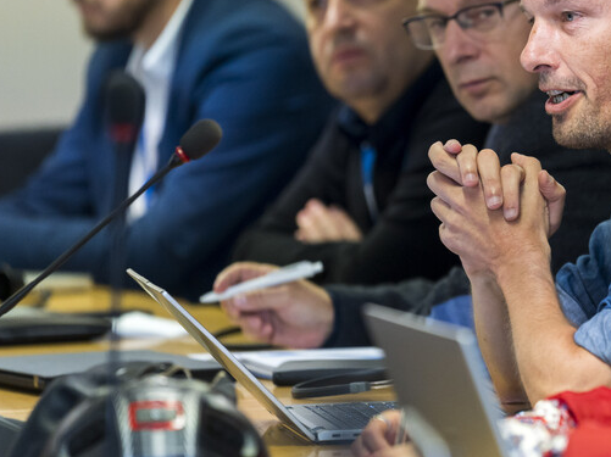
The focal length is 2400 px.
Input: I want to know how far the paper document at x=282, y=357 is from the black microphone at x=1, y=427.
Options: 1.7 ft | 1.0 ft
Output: 1.7 ft
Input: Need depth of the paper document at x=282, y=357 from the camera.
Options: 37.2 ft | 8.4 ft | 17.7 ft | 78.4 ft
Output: 8.4 ft
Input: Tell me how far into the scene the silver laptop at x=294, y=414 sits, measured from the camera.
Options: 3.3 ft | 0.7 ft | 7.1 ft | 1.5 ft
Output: 7.1 ft
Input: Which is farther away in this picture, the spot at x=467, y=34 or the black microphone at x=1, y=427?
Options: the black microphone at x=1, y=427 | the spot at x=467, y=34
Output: the spot at x=467, y=34
